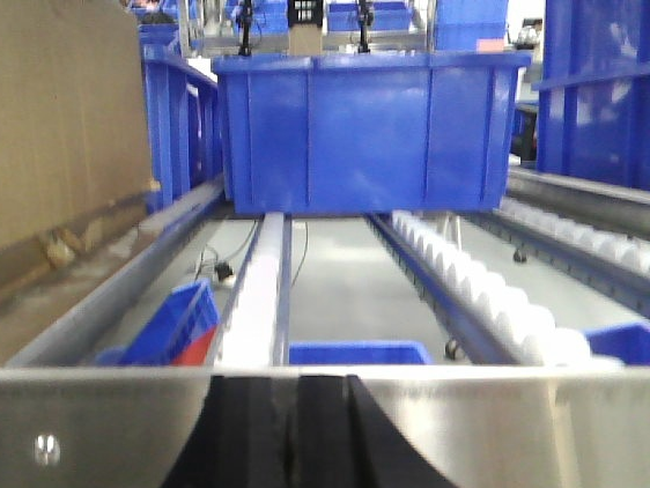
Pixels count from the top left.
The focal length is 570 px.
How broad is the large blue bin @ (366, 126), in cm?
17.7 cm
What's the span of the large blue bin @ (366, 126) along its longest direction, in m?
0.339 m
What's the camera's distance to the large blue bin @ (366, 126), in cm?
66.1 cm
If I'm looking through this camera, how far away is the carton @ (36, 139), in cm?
31.8 cm
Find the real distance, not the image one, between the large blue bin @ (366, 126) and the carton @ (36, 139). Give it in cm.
42.5 cm
